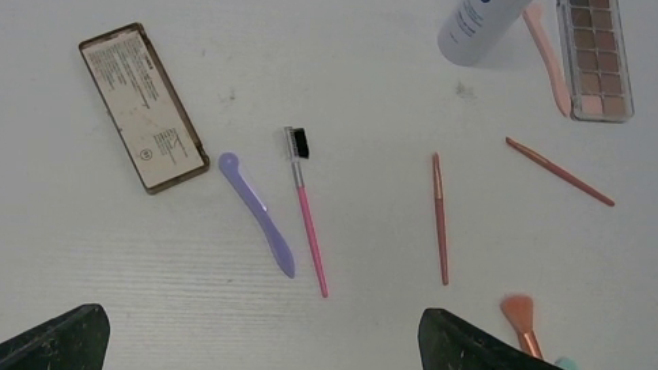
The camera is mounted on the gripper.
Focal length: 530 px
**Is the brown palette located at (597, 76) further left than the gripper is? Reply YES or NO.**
NO

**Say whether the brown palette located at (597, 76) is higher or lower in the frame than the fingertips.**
The brown palette located at (597, 76) is higher in the frame.

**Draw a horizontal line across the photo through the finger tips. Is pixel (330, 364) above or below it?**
In the photo, pixel (330, 364) is below the finger tips.

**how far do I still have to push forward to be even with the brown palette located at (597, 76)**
32.7 centimetres or so.

